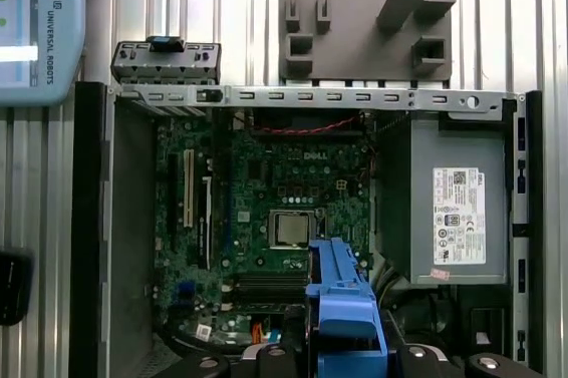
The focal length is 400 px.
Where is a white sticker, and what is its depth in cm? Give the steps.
Pixel: (457, 212)
Edges: (459, 167), (459, 264)
Apparent size = 264 − 167 = 97 px
Physical size ≈ 7.7 cm
Distance = focal length × physical size ÷ apparent size = 400 × 7.7 ÷ 97 = 31.8 cm
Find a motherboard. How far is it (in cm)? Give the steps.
Pixel: (287, 212)
Edges: (154, 229), (369, 232)
Apparent size = √((369 − 154)² + (232 − 229)²) = 215 px
Physical size ≈ 24.3 cm
Distance = focal length × physical size ÷ apparent size = 400 × 24.3 ÷ 215 = 45.2 cm
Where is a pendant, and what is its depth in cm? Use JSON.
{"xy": [35, 11], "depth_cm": 42.5}
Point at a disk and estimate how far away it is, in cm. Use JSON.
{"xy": [341, 317], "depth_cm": 11.9}
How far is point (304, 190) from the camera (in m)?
0.45
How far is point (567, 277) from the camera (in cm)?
48.4
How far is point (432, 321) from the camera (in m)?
0.46
